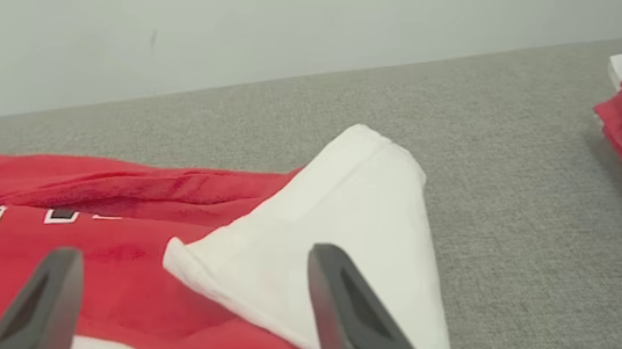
Depth to the folded-over sleeve at (377, 213), please.
22.9 centimetres
Roughly how much farther back than point (555, 336) is point (400, 205)?
3.1 centimetres
Looking at this photo, what's the depth of point (425, 91)?
38.9 centimetres
